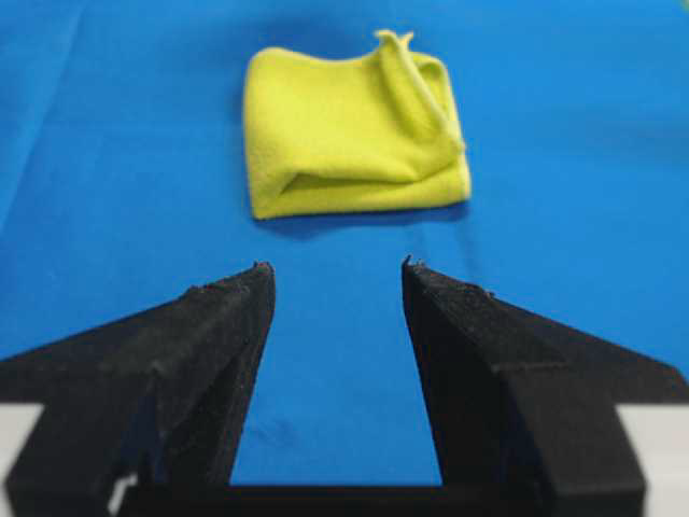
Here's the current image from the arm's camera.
1. Which of these is closer to the viewer: the point at column 315, row 273 or the point at column 649, row 81? Tell me briefly.
The point at column 315, row 273 is nearer the lens.
2. Looking at this photo, is the point at column 264, row 246 farther from the camera than the point at column 549, row 407? Return a boolean.
true
3. How far is the point at column 313, row 96 from where the picture was taken? Tell me briefly.
About 470 mm from the camera.
4. The point at column 241, row 164 is how far from the camera? Tell me briefly.
That's 449 mm.
5. Estimate the real-world distance between the point at column 313, row 96 and the point at column 649, row 81. Tell me briefly.
Estimated: 248 mm.
6. Find the distance between the point at column 366, row 451 and the camera. Tell me briefly.
I'd say 320 mm.
7. Roughly how far is the point at column 366, row 451 from the point at column 315, row 273 in the actual scene? Tell me briefly.
I'd say 108 mm.
